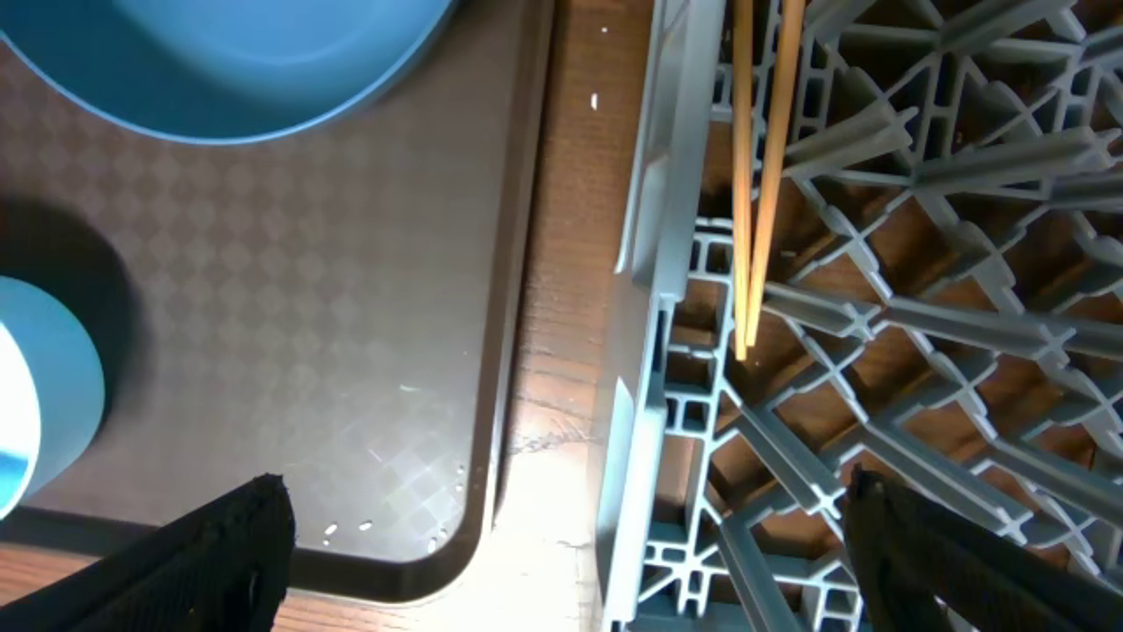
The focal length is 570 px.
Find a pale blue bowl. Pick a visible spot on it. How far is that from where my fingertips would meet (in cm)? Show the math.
Where the fingertips would meet: pixel (554, 522), depth ≈ 9.5 cm
Pale blue bowl: pixel (204, 71), depth ≈ 24.2 cm
Forward = object depth - fingertip depth = 24.2 - 9.5 = 14.7 cm
Right of the fingertips ≈ -15.1 cm
Down from the fingertips ≈ -13.9 cm
Distance = sqrt(forward^2 + right^2 + down^2) = sqrt(14.7^2 + (-15.1)^2 + (-13.9)^2) = 25.2 cm
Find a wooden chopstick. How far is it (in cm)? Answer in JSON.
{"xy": [778, 86], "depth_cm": 21.5}
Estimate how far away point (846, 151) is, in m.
0.172
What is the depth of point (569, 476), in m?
0.265
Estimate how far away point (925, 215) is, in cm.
24.1
